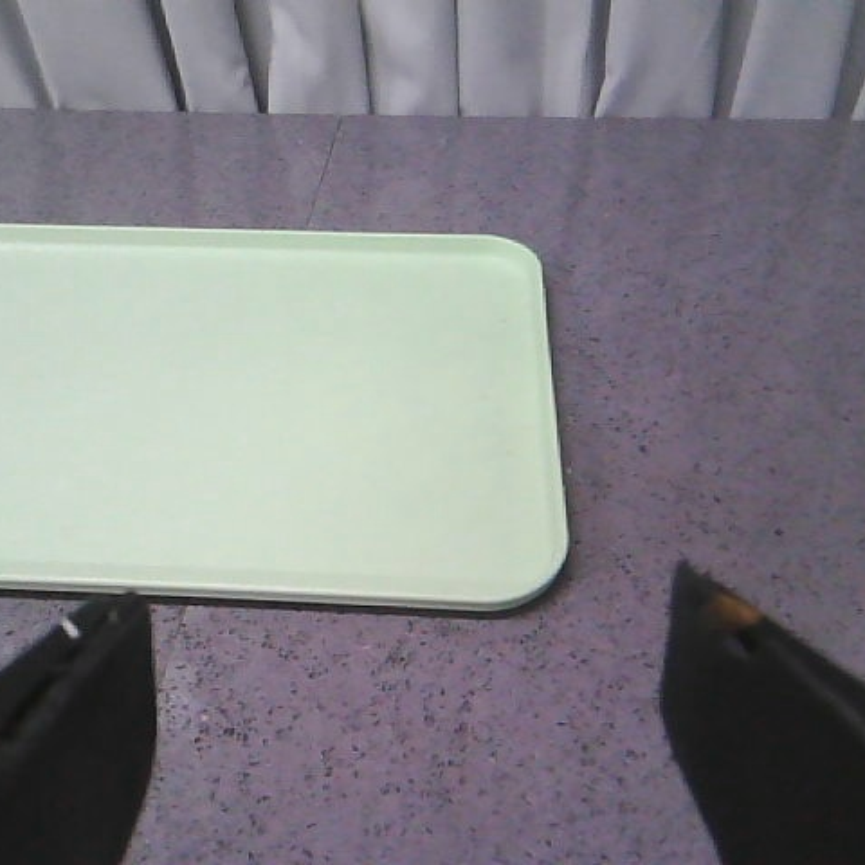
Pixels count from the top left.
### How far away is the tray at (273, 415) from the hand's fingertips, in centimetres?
31.2

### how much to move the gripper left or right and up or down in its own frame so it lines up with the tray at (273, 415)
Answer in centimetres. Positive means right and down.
-5.9, 7.9

